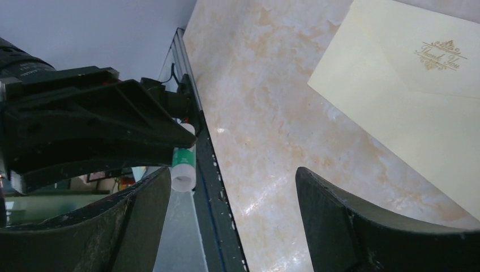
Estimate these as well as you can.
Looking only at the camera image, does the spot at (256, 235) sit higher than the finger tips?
No
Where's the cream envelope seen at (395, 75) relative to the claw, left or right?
Right
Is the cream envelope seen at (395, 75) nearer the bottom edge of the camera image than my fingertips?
No
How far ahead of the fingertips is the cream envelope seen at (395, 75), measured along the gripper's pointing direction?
4.2 in
